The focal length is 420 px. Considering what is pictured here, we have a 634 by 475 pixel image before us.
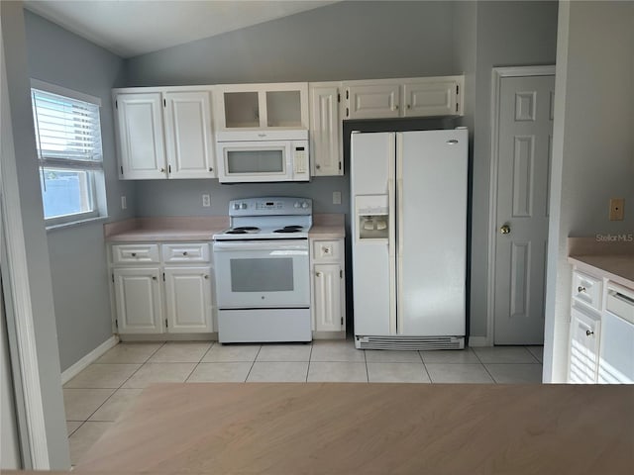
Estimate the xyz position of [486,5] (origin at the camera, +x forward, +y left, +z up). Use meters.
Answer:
(3.02, -1.21, 1.65)

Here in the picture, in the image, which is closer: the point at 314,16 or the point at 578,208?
the point at 578,208

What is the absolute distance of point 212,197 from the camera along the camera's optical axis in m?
3.95

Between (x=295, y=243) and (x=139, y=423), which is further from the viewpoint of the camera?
(x=295, y=243)

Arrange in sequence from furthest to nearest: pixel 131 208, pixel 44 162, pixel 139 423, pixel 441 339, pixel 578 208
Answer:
pixel 131 208, pixel 441 339, pixel 44 162, pixel 578 208, pixel 139 423

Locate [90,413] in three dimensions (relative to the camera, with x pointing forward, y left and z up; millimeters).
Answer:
(2527, 1350, -1049)

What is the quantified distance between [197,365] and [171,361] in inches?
9.0

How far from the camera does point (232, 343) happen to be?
3488 millimetres

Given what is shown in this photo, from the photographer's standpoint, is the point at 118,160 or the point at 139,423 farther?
the point at 118,160

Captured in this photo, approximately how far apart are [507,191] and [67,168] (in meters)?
3.22

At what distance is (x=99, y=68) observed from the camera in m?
3.37

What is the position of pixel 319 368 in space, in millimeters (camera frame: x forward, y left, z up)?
(3023, -18, -937)

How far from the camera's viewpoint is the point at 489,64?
3.08 meters

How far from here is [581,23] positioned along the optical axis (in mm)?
2082

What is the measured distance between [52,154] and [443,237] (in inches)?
109

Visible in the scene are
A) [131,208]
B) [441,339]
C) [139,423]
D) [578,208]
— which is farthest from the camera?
[131,208]

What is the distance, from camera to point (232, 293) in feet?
11.1

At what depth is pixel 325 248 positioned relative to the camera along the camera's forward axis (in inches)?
134

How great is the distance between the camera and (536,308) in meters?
3.29

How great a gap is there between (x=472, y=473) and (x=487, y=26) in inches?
127

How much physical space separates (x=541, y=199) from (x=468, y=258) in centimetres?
69

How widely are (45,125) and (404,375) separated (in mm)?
2918

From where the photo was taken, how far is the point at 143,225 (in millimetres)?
3961
